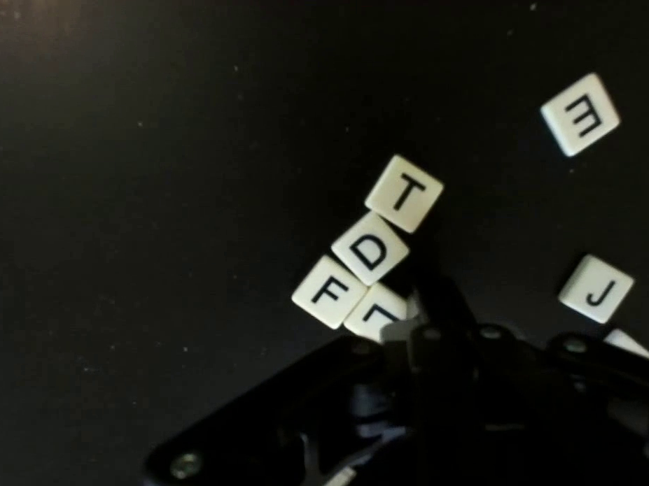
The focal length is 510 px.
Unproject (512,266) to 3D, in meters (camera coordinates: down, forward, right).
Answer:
(0.008, 0.174, 0.064)

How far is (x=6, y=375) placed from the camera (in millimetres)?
179

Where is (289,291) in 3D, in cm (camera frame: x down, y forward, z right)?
(1.6, 17.4, -1.2)

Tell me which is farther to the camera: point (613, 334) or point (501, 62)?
point (613, 334)

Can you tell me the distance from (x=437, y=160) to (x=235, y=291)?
7.9cm

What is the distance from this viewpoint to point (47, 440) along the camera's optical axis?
0.186 m

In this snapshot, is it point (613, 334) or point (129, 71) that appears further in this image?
point (613, 334)

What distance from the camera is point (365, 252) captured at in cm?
17.0

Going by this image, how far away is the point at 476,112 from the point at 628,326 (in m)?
0.096

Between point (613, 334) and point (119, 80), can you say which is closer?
point (119, 80)

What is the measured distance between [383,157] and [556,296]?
0.079m

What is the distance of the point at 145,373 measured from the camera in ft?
0.591

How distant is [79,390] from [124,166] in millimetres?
81

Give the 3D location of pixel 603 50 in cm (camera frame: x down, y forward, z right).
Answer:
(-6.0, 15.7, 8.6)

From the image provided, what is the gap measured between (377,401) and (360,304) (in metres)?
0.056

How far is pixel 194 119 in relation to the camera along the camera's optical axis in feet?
0.521

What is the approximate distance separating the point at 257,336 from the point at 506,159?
0.102 meters

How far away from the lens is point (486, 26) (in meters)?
0.154

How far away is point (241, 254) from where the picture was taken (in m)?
0.170

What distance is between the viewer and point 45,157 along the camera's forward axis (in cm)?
16.1

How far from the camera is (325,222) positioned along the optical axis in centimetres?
16.8
